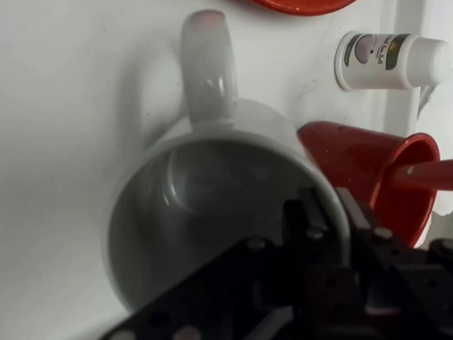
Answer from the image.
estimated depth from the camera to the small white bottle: 11 inches.
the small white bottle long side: 3 inches.
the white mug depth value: 8 inches.
